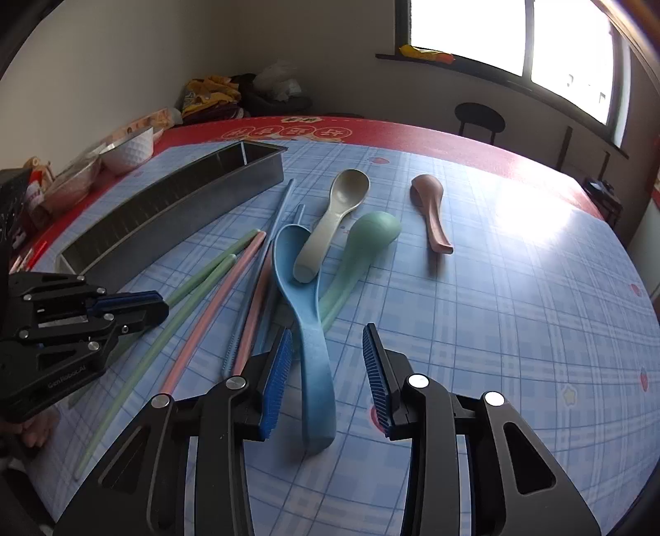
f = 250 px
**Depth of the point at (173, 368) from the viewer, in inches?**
5.2

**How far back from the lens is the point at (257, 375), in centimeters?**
8.0

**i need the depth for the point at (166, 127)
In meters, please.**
0.665

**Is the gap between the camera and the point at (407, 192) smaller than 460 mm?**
Yep.

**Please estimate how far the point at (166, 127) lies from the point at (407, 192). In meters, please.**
0.882

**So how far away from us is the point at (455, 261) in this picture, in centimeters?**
19.0

